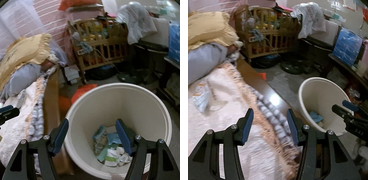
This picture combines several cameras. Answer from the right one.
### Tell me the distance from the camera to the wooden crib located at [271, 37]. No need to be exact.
0.90 m.

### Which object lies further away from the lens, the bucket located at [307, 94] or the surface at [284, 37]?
The surface at [284, 37].

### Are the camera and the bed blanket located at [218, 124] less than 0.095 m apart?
No.

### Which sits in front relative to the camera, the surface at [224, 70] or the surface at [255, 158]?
The surface at [255, 158].

